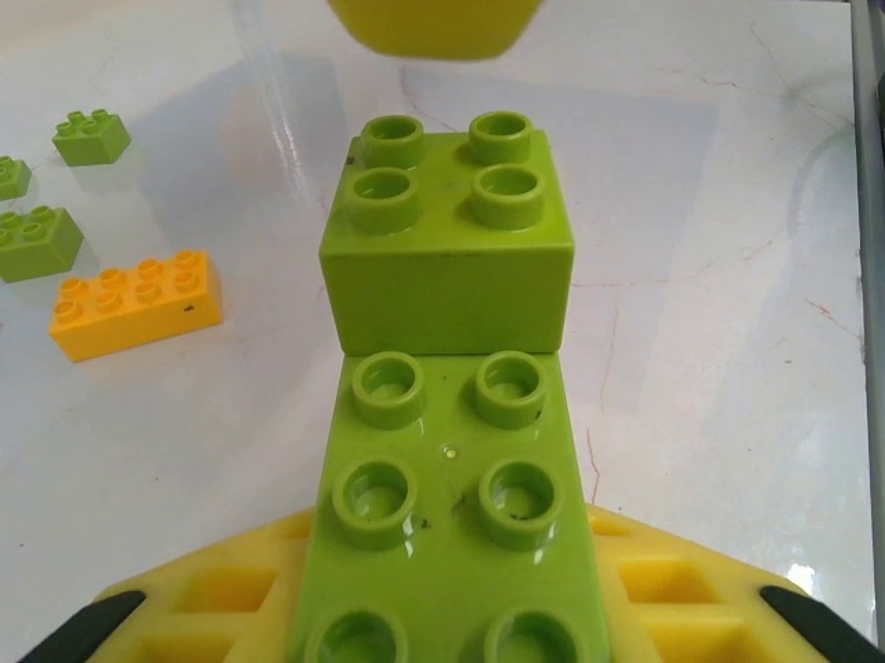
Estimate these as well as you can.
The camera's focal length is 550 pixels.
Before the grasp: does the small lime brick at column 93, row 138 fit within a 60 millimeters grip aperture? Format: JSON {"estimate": true}
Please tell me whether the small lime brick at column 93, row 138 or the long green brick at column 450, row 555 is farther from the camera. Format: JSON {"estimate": "small lime brick"}
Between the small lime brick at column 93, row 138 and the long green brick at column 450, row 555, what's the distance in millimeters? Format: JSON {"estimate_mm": 389}
